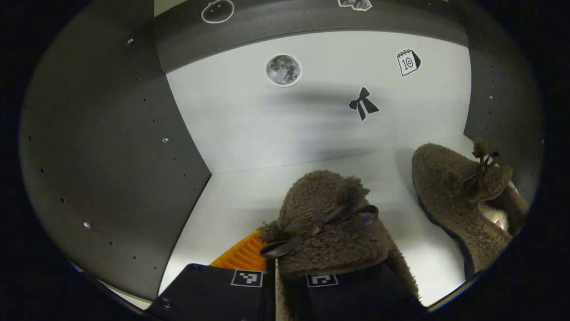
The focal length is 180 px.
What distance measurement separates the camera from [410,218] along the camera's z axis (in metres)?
0.143

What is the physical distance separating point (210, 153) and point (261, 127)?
0.309ft

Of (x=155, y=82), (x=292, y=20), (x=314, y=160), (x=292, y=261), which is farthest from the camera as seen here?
(x=314, y=160)

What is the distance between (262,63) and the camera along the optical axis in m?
0.167

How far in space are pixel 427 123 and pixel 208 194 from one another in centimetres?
35.5

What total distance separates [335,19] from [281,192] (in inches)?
9.57

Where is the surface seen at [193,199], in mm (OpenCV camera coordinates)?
(-133, 67, 228)

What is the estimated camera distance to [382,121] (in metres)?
0.205

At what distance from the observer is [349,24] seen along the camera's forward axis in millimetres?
124

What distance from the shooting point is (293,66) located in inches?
6.63

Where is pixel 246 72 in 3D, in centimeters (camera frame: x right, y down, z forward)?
(-4.5, -11.2, 17.4)

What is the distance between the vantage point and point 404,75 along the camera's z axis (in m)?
0.161

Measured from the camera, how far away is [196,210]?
221 millimetres

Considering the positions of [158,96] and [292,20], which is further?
[158,96]

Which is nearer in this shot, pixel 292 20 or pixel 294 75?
pixel 292 20

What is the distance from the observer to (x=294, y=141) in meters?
0.233

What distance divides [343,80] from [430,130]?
0.568 ft

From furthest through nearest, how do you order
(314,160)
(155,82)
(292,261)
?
(314,160), (155,82), (292,261)

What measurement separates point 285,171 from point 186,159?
0.471 feet

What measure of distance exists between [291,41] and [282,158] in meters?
0.174

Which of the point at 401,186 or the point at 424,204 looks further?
the point at 401,186

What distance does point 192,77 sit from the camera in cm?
17.5

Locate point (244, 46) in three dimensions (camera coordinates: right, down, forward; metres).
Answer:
(-0.046, -0.140, 0.153)
